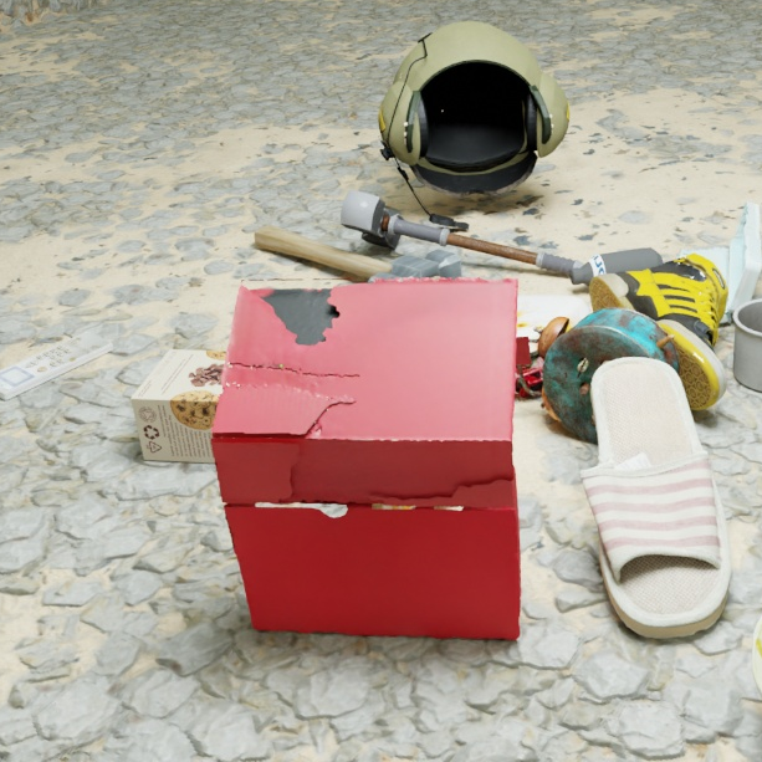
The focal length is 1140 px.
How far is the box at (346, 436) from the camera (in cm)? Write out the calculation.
Opposite edges: (365, 281), (365, 635)
Real size across the line of sight ≈ 25.2 cm
Size in the image = 635 − 281 = 354 px
Distance = focal length × real size / size in the image = 1140 × 25.2 / 354 = 81.2 cm
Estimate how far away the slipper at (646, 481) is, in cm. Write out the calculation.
Opposite edges: (623, 358), (681, 637)
Real size across the line of sight ≈ 23.0 cm
Size in the image = √((681 − 623)² + (637 − 358)²) = 285 px
Distance = focal length × real size / size in the image = 1140 × 23.0 / 285 = 92.0 cm
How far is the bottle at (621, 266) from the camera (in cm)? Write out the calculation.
Opposite edges: (570, 277), (659, 253)
Real size across the line of sight ≈ 10.9 cm
Size in the image = √((659 − 570)² + (277 − 253)²) = 92 px
Distance = focal length × real size / size in the image = 1140 × 10.9 / 92 = 135.1 cm
